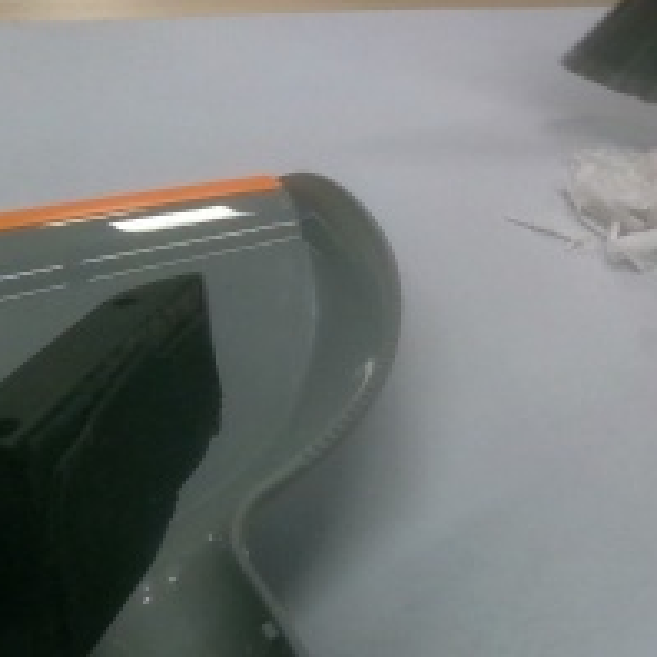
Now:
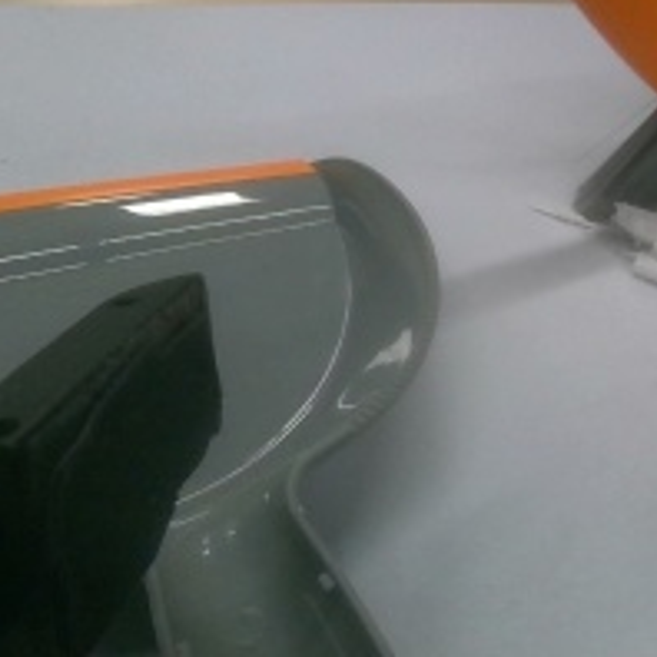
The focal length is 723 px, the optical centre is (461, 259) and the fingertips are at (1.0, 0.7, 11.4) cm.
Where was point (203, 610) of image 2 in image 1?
out of view
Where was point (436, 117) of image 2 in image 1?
[408, 127]
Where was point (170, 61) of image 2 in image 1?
[140, 76]
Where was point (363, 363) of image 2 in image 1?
[327, 384]
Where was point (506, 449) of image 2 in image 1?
[474, 469]
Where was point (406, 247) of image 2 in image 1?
[371, 261]
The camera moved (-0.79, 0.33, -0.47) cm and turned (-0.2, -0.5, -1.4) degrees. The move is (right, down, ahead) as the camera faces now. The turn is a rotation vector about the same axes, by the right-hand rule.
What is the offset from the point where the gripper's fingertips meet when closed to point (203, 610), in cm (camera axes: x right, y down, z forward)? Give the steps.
In image 1: out of view, so can't triangulate
Depth by eye: about 13.1 cm
Right of the camera = (x - centre x) * depth / focal length = (203 - 461) * 13.1 / 723 = -4.7 cm
Down from the camera = (y - centre y) * depth / focal length = (610 - 259) * 13.1 / 723 = 6.4 cm
Offset = (right, down, depth) - fingertips = (-4.7, 6.4, 13.1) - (1.0, 0.7, 11.4) = (-5.7, 5.7, 1.7) cm
Between the fingers? no
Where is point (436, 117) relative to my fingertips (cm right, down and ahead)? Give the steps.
In image 1: (408, 127)
Lens distortion: small
Corrected for the turn = (408, 127) rotated by (0.2, 0.5, 1.4) degrees = (418, 123)
Disparity in x = 418 - 436 = -18 px
Pixels from centre = 418 - 461 = -43 px
Depth = (focal length * move right - pixels from centre * move ahead) / disparity = (723 * (-0.79) - (-43) * (-0.47)) / (-18) = (-571.17 - 20.21) / (-18) = -591.38 / (-18) = 32.9 cm
Right of the camera = (x - centre x) * depth / focal length = (436 - 461) * 32.9 / 723 = -1.1 cm
Down from the camera = (y - centre y) * depth / focal length = (117 - 259) * 32.9 / 723 = -6.5 cm
Offset = (right, down, depth) - fingertips = (-1.1, -6.5, 32.9) - (1.0, 0.7, 11.4) = (-2.1, -7.2, 21.5) cm
Between the fingers? no
